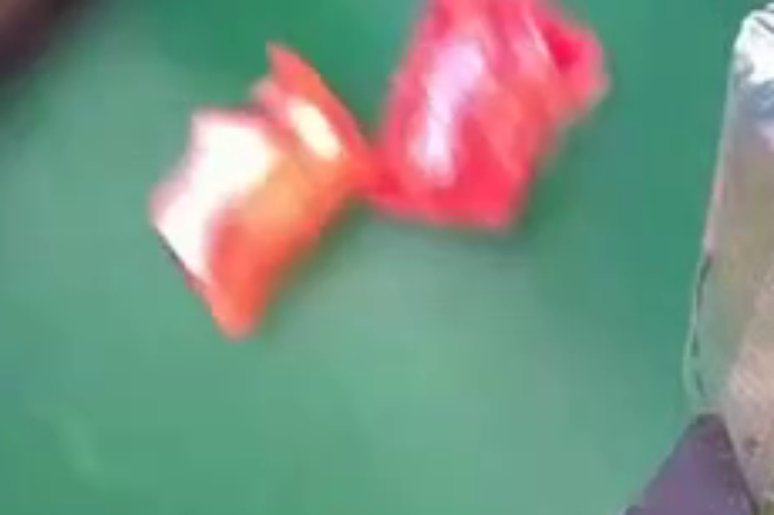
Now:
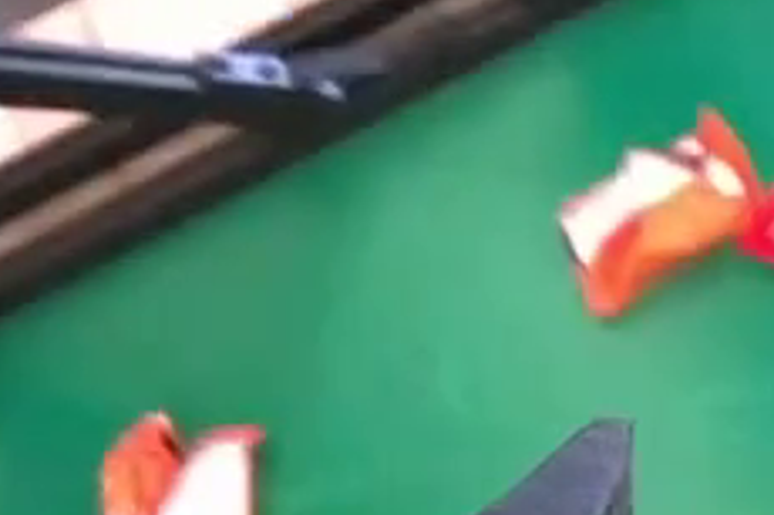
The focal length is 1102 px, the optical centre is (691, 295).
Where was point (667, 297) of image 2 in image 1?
[301, 287]
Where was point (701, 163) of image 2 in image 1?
[285, 116]
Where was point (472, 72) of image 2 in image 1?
[12, 80]
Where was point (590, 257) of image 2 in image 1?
[199, 262]
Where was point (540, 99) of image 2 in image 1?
[98, 91]
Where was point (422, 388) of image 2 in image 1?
[53, 470]
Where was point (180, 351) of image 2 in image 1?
out of view
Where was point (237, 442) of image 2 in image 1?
out of view
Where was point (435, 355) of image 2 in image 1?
[58, 427]
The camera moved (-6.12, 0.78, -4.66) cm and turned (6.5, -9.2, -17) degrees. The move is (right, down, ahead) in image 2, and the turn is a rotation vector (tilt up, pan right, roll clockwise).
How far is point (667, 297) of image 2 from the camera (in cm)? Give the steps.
In image 1: (301, 287)
Lens distortion: small
Corrected for the turn = (301, 287) rotated by (-6.5, 9.2, 17) degrees = (489, 325)
Disparity in x = 489 - 667 = -178 px
Pixels from centre = 489 - 691 = -202 px
Depth = (focal length × move right - pixels from centre × move ahead) / disparity = (1102 × (-6.12) - (-202) × (-4.66)) / (-178) = (-6744.24 - 941.32) / (-178) = -7685.56 / (-178) = 43.2 cm
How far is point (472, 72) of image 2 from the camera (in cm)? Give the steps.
In image 1: (12, 80)
Lens distortion: too large to triangulate
Depth by eye ≈ 50.6 cm
